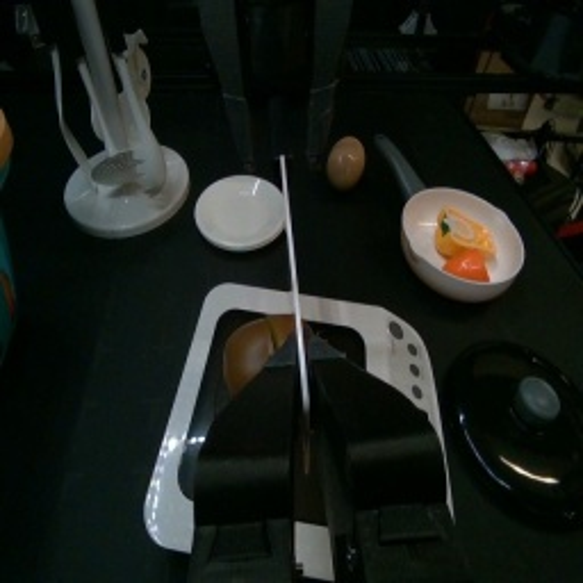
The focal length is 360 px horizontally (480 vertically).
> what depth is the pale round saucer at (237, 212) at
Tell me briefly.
Maybe 40.0 centimeters.
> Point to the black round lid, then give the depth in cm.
(522, 424), 26.3 centimeters
